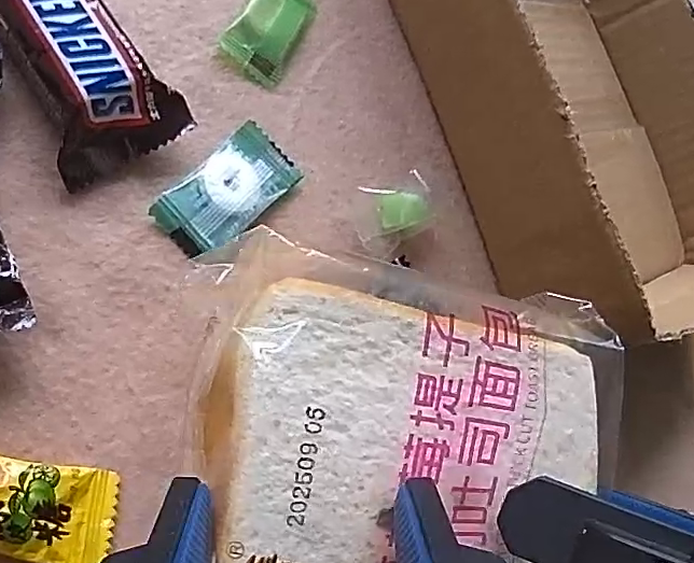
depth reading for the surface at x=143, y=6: 19.6 cm
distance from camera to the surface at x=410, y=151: 24.6 cm
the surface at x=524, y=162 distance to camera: 22.4 cm
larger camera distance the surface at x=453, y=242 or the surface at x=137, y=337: the surface at x=453, y=242
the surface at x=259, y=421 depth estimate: 11.8 cm
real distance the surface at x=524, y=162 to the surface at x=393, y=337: 12.1 cm
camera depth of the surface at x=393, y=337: 12.9 cm
